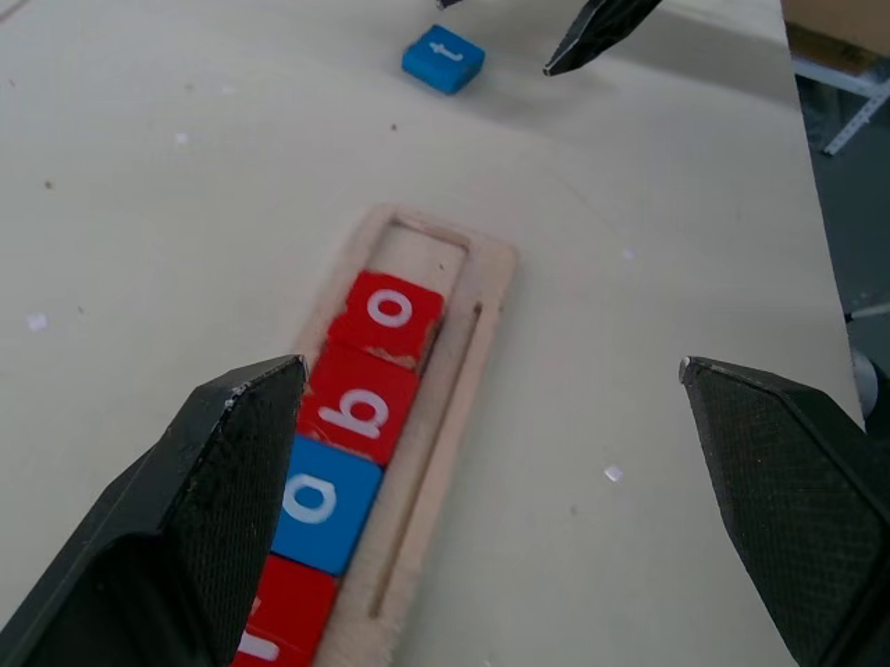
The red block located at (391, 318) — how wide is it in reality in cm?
3.1 centimetres
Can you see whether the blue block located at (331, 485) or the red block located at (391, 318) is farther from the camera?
The red block
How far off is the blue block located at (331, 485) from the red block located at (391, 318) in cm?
5.7 centimetres
